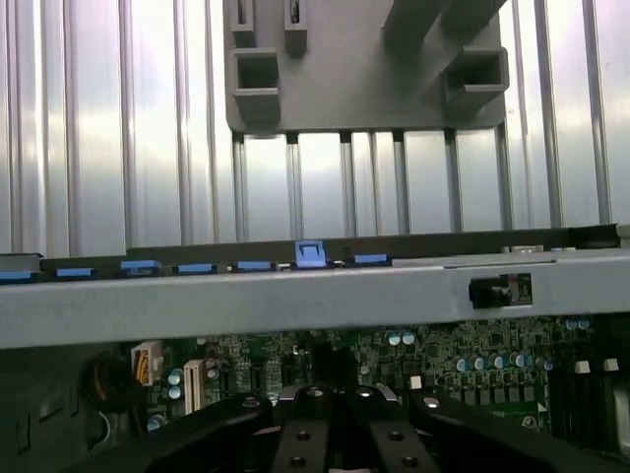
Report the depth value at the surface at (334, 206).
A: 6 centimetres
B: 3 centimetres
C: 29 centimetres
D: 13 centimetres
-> C: 29 centimetres
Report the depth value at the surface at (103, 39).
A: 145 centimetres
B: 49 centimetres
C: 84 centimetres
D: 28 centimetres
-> D: 28 centimetres
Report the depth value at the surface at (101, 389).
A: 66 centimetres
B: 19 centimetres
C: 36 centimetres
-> B: 19 centimetres
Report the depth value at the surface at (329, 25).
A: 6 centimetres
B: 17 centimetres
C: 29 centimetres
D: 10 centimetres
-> C: 29 centimetres
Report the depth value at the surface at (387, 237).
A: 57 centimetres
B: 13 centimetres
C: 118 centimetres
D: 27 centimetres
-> D: 27 centimetres
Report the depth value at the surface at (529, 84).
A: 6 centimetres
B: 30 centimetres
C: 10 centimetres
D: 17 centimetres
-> B: 30 centimetres
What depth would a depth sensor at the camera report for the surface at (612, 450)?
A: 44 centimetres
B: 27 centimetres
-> B: 27 centimetres
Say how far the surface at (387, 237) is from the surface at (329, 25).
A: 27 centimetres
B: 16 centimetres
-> B: 16 centimetres
